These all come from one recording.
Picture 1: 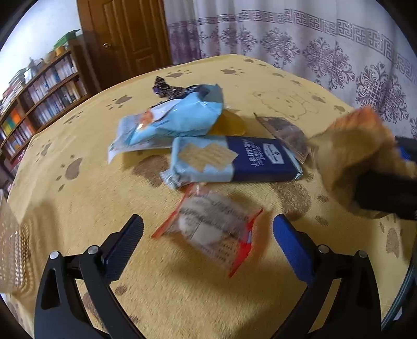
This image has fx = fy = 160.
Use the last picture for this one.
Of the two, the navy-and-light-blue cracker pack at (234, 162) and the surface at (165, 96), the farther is the surface at (165, 96).
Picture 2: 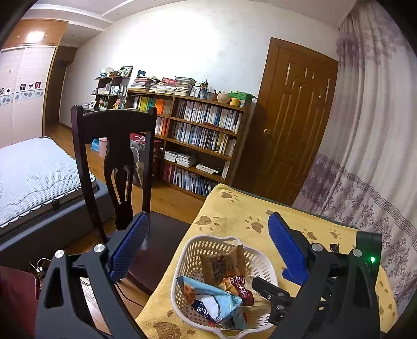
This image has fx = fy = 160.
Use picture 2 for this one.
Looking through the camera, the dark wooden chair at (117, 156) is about 55.9 centimeters away.
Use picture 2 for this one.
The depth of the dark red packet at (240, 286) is 18.9 centimeters.
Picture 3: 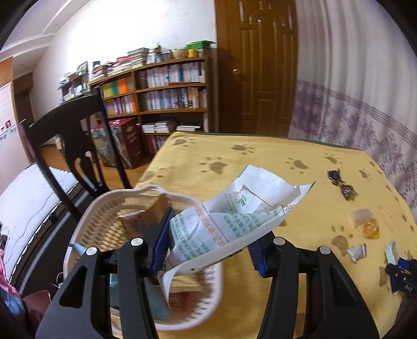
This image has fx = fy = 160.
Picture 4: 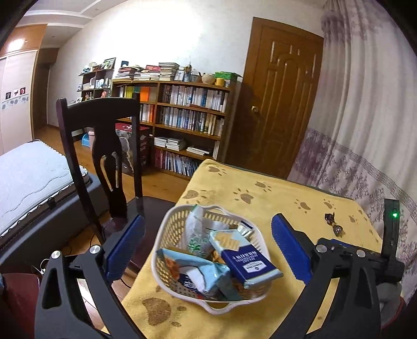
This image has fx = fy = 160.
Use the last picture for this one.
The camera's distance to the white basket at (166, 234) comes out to 21.1 centimeters.
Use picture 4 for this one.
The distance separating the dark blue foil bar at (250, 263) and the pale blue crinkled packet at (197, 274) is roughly 6.6 centimeters.
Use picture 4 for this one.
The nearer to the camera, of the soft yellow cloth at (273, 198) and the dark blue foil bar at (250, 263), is the dark blue foil bar.
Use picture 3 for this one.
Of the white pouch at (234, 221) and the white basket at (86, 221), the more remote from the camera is the white basket.
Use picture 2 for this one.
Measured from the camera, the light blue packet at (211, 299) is 15.1 centimeters away.
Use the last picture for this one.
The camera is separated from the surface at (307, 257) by 6.1 centimeters.
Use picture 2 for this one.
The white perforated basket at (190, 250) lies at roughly 23.2 centimeters from the camera.
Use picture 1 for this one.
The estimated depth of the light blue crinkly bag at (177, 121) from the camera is 12.1 centimeters.
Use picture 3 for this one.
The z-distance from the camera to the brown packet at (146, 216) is 19.0 centimeters.
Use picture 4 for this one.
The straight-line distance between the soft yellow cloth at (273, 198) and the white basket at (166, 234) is 36.7 centimeters.
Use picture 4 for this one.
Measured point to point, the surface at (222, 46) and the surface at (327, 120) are 135.4 centimeters apart.
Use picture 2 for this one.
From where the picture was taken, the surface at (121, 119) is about 52.4 centimeters away.
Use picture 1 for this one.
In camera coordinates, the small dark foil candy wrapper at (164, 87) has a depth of 26.0 centimeters.
